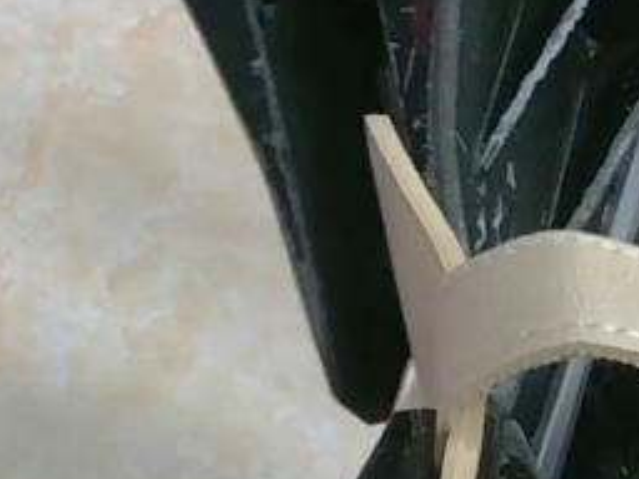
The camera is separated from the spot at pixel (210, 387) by 0.488 meters.
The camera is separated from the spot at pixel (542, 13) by 0.174 meters.
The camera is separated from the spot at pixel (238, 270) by 0.537 meters.
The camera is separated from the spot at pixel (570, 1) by 0.176 meters.
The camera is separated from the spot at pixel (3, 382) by 0.461 meters.
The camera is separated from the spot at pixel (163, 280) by 0.520 meters.
